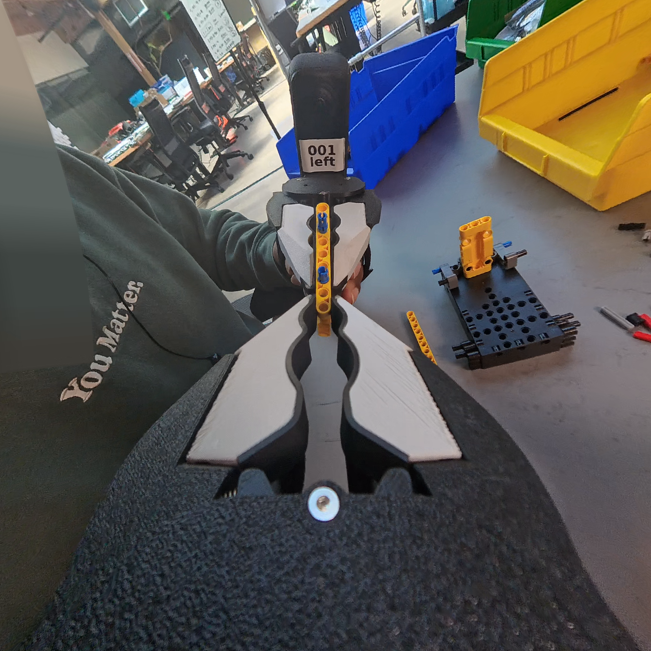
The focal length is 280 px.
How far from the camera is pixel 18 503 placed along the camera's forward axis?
0.156 metres

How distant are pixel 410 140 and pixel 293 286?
34.7 cm

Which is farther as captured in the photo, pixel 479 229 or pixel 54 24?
pixel 54 24

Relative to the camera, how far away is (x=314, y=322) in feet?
0.411

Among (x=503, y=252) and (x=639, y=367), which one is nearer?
(x=639, y=367)

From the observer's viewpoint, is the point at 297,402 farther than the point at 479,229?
No

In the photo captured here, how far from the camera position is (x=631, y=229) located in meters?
0.239

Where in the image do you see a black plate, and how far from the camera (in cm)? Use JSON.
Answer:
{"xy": [503, 317], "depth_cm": 22.8}

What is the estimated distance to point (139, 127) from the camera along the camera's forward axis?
303.2cm

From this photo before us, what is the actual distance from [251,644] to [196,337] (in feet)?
0.948

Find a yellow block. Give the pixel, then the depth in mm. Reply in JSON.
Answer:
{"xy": [475, 246], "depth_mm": 239}

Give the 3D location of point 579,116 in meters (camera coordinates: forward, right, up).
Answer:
(0.344, 0.317, 0.261)

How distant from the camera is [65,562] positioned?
0.162 m

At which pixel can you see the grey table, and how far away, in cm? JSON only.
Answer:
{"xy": [532, 442], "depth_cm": 19.2}

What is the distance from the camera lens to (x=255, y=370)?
0.287 feet

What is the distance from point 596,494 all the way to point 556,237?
22.4 cm

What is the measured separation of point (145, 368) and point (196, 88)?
161.56 inches

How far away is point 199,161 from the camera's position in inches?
130.22

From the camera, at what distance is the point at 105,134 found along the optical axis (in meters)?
4.217

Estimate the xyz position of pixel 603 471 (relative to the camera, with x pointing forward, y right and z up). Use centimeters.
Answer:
(16.9, 17.0, -9.0)
